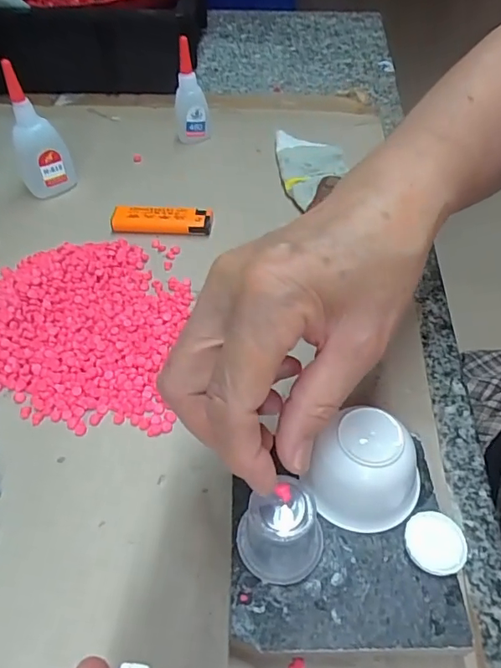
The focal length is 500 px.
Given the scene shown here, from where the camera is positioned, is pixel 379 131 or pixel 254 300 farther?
pixel 379 131

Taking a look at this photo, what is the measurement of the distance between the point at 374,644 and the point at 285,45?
759 millimetres

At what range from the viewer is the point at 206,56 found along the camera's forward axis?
2.293 ft

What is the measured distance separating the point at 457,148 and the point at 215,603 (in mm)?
232

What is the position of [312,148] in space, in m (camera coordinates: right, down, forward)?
(0.060, -0.178, 0.476)

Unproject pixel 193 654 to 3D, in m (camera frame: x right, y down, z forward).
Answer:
(-0.024, 0.136, 0.211)

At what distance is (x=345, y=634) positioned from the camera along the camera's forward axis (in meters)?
0.201

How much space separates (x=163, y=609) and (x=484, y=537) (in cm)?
16.1

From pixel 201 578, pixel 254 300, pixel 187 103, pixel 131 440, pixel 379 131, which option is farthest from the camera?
pixel 379 131

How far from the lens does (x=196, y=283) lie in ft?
1.202

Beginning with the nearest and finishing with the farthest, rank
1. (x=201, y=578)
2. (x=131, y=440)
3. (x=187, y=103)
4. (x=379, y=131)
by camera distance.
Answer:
1. (x=201, y=578)
2. (x=131, y=440)
3. (x=187, y=103)
4. (x=379, y=131)

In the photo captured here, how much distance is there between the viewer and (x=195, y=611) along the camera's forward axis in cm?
22.2

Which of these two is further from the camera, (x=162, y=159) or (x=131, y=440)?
(x=162, y=159)

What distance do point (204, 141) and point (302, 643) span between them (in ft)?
1.498

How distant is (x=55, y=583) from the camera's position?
23.0 cm

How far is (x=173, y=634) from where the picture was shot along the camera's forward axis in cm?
21.5

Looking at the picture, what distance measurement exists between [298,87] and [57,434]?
1.747 feet

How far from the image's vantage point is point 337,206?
195 millimetres

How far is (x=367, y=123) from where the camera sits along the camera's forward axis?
541 millimetres

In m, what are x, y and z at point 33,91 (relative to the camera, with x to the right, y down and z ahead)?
(-0.267, -0.299, 0.610)

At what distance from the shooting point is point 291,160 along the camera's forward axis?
460 millimetres

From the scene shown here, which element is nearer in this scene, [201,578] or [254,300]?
[254,300]

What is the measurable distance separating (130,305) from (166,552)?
17.1cm
